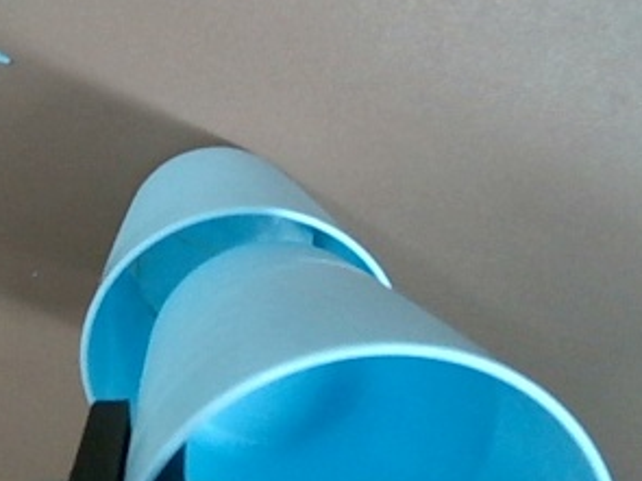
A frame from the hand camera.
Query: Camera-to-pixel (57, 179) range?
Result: 255 millimetres
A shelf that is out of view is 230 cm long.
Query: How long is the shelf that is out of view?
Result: The shelf is 230 cm long.
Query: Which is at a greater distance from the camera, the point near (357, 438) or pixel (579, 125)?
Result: pixel (579, 125)
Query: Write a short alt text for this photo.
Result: Two light blue cups, one partly inside the other, over a plain brown surface.
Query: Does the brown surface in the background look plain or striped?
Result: Plain, with no stripes
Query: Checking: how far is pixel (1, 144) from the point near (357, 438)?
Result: 136 millimetres
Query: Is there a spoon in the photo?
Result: No, there is no spoon in view.
